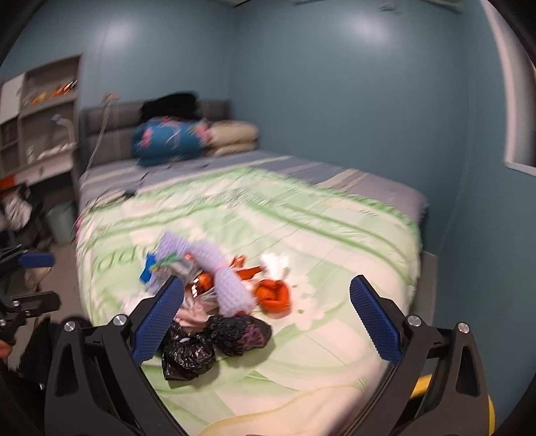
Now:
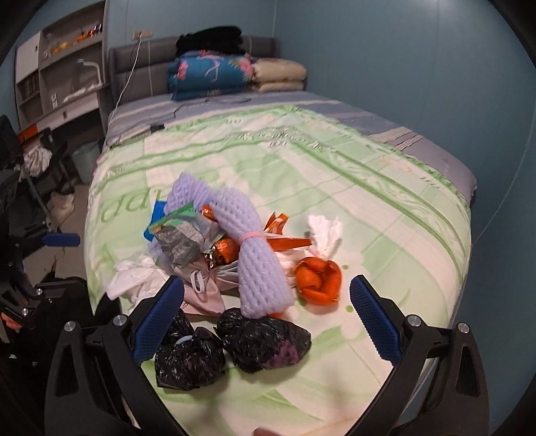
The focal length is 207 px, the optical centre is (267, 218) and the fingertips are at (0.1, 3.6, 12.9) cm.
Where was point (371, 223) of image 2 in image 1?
[314, 253]
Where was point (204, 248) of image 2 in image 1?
[190, 280]
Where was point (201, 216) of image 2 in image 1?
[185, 259]
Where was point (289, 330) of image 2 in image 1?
[254, 320]
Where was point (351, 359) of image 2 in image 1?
[309, 343]
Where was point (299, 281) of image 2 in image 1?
[259, 297]
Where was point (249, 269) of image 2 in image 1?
[222, 285]
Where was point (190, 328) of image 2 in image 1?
[185, 333]
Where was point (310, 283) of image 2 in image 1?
[266, 296]
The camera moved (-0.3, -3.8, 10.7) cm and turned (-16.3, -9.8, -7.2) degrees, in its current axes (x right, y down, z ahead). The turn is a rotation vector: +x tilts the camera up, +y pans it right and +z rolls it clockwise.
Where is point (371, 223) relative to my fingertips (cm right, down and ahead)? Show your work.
Same point in image 1: (314, 253)
Lens distortion: too large to triangulate
Depth ≈ 32.8 cm
Right of the camera ≈ 18.1 cm
Down from the camera ≈ 0.9 cm
Offset = (right, down, depth) - fingertips = (18.1, 0.9, 32.8) - (0.1, 3.6, 12.9) = (18.0, -2.7, 19.9) cm
Would closing now pinch that exact spot? no
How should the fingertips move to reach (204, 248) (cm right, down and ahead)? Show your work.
Same point in image 1: (190, 280)
Lens distortion: too large to triangulate
Depth ≈ 20.7 cm
Right of the camera ≈ -6.6 cm
Down from the camera ≈ 3.1 cm
Offset = (right, down, depth) - fingertips = (-6.6, 3.1, 20.7) - (0.1, 3.6, 12.9) = (-6.7, -0.5, 7.8) cm
Would closing now pinch that exact spot? no
